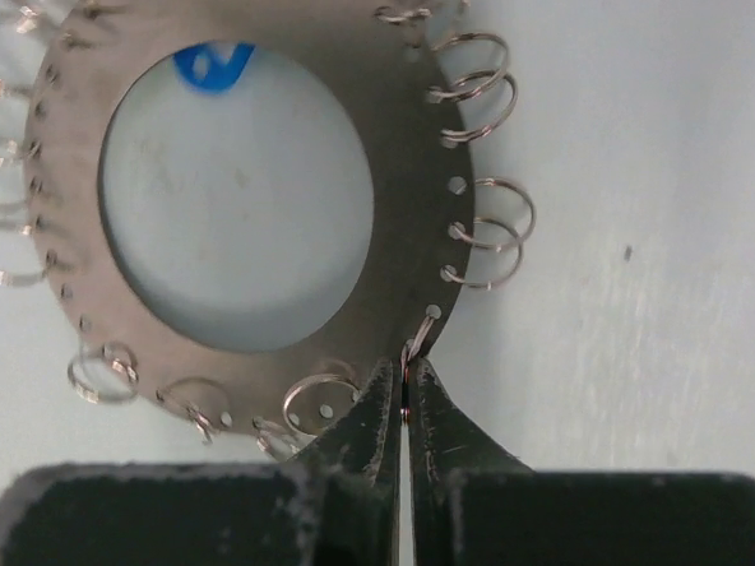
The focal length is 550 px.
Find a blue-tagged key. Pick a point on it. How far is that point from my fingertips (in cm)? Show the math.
Where the fingertips would meet: pixel (406, 368), depth ≈ 14.9 cm
Blue-tagged key: pixel (211, 64), depth ≈ 15.3 cm
Forward = object depth - fingertip depth = 15.3 - 14.9 = 0.4 cm
Right of the fingertips ≈ -5.5 cm
Down from the fingertips ≈ -8.5 cm
Total distance = √(forward² + right² + down²) = √(0.4² + (-5.5)² + (-8.5)²) = 10.1 cm
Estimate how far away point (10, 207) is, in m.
0.174
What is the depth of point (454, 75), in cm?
14.6
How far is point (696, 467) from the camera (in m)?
0.161
